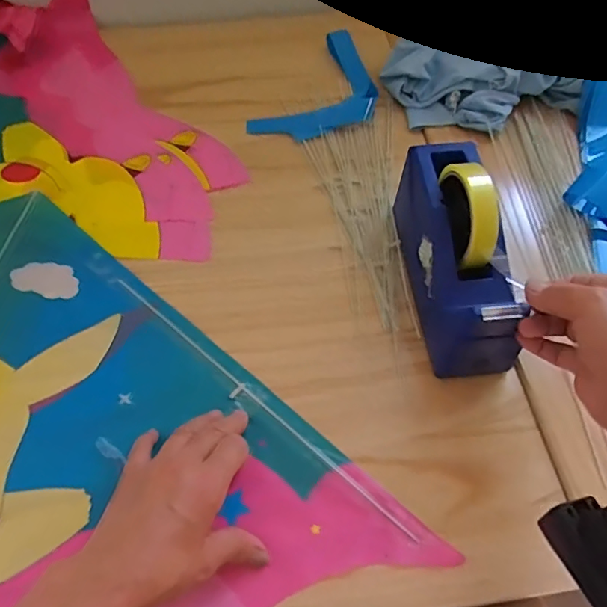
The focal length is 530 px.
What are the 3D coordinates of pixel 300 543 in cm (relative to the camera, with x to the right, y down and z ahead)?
(-0.2, 18.5, 40.9)

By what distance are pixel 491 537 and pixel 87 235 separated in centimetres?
47.3

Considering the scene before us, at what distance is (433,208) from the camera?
465mm

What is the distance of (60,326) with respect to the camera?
505 millimetres

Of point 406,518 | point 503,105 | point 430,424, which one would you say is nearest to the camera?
point 406,518

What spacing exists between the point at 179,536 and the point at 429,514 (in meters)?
0.194

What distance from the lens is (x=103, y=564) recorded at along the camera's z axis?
308 mm

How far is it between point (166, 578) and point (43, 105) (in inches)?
23.32

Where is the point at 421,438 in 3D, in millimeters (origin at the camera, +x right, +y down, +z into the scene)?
(99, 114, 447)

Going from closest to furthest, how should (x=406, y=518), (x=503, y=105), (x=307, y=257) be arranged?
(x=406, y=518), (x=307, y=257), (x=503, y=105)

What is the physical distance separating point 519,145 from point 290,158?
26.9 centimetres

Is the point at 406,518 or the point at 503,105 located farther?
the point at 503,105

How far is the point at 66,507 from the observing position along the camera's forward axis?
42.0 centimetres

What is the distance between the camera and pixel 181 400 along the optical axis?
18.26 inches

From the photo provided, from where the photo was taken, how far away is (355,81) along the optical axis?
2.201ft

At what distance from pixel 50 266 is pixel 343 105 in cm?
38.9

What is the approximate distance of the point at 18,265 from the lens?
21.07 inches

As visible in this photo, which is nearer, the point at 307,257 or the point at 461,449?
the point at 461,449

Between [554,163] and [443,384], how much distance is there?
1.046 feet

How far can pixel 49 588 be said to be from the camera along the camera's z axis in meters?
0.293

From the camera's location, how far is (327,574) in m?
0.398

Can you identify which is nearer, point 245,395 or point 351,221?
point 245,395

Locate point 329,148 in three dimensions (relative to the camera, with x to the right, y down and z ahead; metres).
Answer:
(0.030, -0.182, 0.622)
